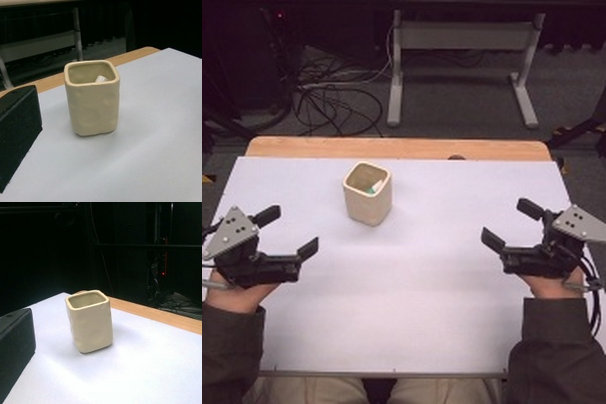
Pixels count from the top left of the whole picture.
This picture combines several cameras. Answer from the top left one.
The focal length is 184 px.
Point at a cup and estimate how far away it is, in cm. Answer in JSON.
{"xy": [92, 97], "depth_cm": 27.2}
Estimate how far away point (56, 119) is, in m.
0.366
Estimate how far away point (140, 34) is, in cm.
150.1
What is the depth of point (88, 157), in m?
0.289
